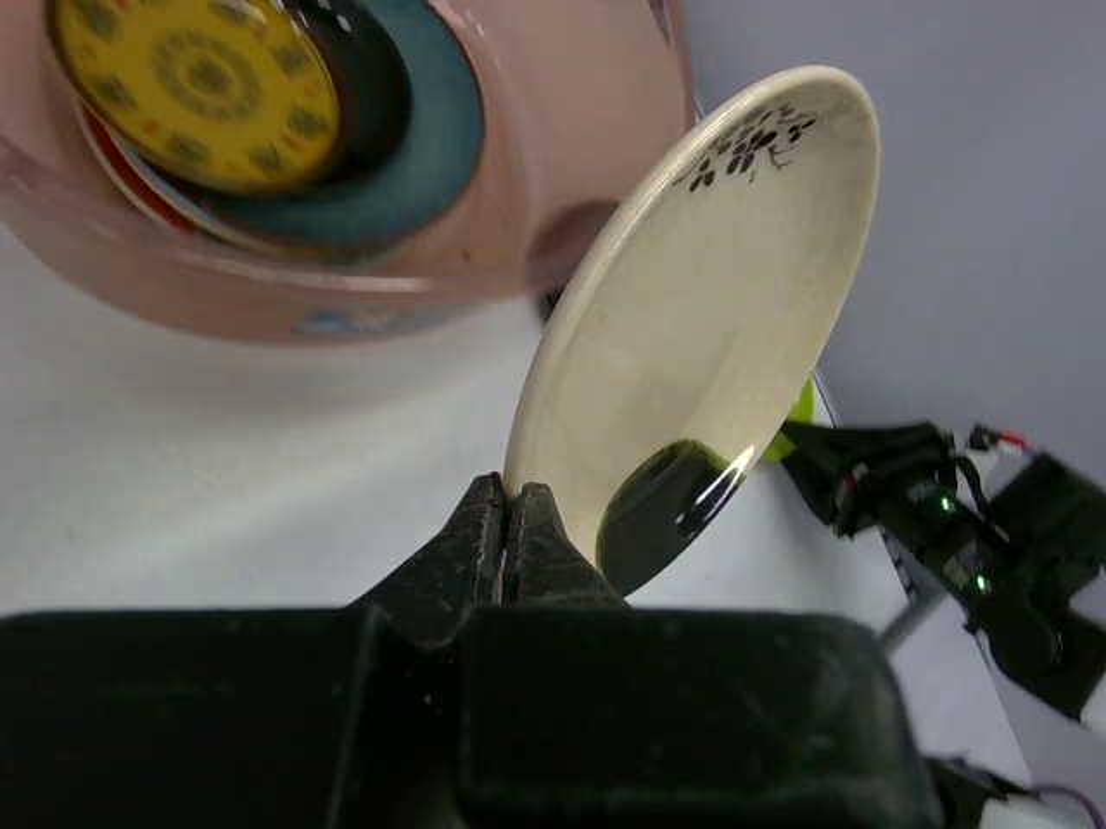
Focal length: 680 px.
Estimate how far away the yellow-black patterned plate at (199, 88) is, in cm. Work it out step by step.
True size ≈ 12.9 cm
Opposite edges: (82, 98), (337, 98)
Apparent size = 337 − 82 = 255 px
Depth = focal length × true size / apparent size = 680 × 12.9 / 255 = 34.4 cm
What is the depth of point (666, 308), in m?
0.174
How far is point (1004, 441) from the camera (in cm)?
53.3
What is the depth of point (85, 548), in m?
0.337
